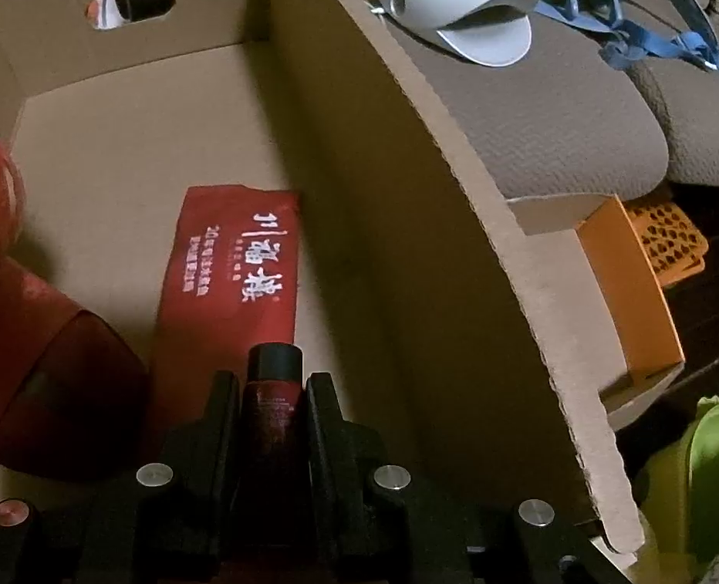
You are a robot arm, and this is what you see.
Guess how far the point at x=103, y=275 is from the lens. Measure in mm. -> 229
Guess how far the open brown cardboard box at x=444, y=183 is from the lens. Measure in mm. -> 141
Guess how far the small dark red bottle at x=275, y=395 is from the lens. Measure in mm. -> 114
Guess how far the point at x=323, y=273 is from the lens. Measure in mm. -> 236
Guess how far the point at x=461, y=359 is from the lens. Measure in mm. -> 151
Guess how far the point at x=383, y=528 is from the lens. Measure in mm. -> 75
